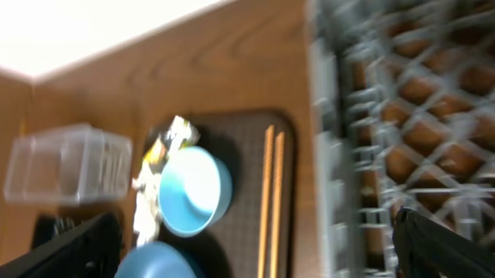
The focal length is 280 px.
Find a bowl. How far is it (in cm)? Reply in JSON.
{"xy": [196, 190], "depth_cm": 44.4}
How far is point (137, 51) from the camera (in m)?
0.624
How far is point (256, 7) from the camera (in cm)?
46.0
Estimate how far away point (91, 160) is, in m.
0.482
